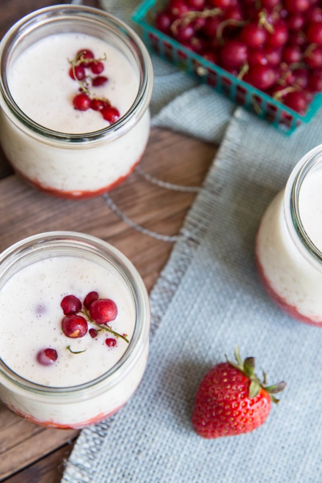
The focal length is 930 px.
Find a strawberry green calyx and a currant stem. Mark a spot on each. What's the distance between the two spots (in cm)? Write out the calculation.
Strawberry green calyx: at (254, 378), depth ~ 42.1 cm
Currant stem: at (104, 327), depth ~ 39.1 cm
Difference across the image ~ 7.0 cm
Depth difference = 42.1 - 39.1 = 3.0 cm
Distance = sqrt(difference across the image**2 + depth difference**2) = sqrt(7.0**2 + 3.0**2) = 7.6 cm
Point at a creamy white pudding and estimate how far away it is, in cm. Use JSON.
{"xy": [60, 89], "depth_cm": 42.4}
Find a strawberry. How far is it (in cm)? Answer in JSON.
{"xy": [233, 400], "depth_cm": 41.8}
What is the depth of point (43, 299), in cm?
39.9
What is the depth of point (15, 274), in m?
0.405
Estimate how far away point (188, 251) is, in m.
0.461
